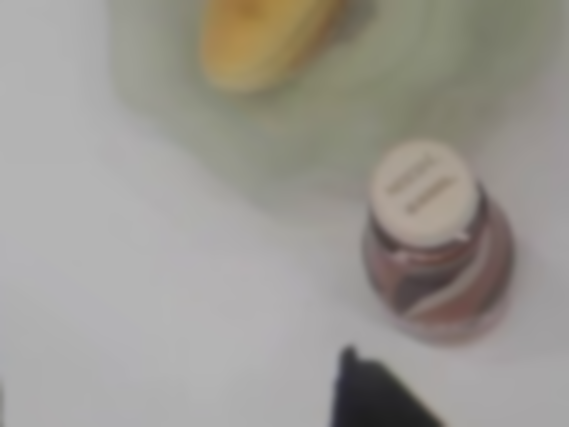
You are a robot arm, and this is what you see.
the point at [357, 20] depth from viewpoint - 526 millimetres
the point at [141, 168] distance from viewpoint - 531 millimetres
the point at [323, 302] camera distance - 497 millimetres
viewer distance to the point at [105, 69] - 548 millimetres
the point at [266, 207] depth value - 513 millimetres
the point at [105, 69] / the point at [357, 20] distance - 135 millimetres
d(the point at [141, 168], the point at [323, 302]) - 116 millimetres
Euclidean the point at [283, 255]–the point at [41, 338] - 129 millimetres
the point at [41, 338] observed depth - 518 millimetres
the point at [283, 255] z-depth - 506 millimetres
